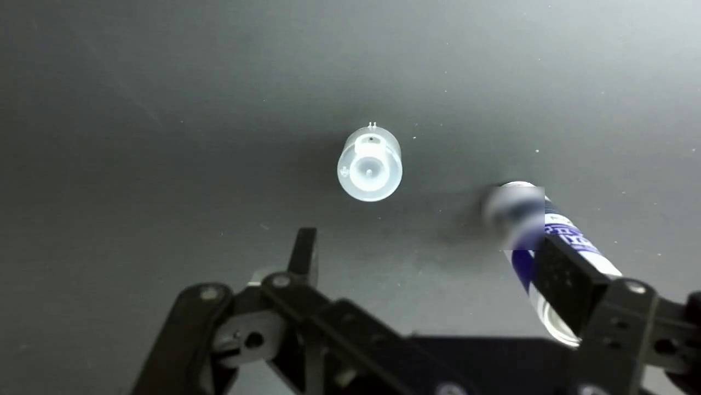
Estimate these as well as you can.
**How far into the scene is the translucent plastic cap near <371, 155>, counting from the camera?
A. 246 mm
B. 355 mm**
B

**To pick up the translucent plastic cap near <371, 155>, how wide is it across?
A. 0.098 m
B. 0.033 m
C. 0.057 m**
C

